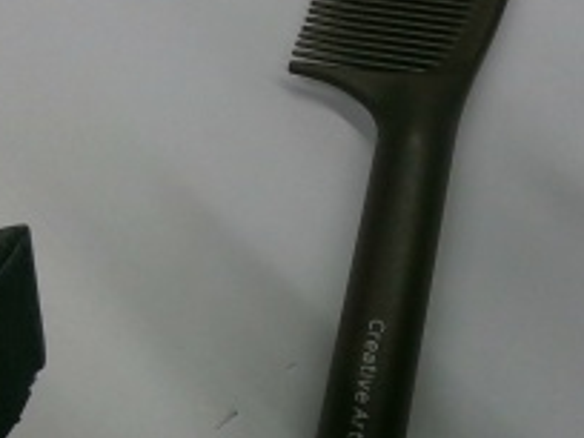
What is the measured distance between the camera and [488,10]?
158mm

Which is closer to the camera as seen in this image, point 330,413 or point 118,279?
point 330,413

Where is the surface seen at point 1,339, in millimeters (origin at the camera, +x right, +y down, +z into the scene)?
(-36, 15, 76)

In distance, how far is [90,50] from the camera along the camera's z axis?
0.556 feet

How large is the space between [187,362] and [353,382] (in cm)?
4.3

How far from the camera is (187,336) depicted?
0.151 m

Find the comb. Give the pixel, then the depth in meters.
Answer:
(405,253), 0.136 meters

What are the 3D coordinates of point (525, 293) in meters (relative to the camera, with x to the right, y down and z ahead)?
(0.056, 0.018, 0.150)

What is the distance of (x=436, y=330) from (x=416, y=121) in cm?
5.0

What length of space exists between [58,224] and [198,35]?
0.063 m

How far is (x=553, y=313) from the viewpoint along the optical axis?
149mm

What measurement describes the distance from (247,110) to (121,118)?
1.33 inches

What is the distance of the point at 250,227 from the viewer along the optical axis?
6.16 inches

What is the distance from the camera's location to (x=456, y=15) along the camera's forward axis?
0.517 feet

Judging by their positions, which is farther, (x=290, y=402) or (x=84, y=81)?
(x=84, y=81)

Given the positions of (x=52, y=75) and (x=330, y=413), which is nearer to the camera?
(x=330, y=413)

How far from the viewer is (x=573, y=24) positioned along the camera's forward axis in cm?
16.5

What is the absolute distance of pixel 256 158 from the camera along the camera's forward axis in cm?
16.0
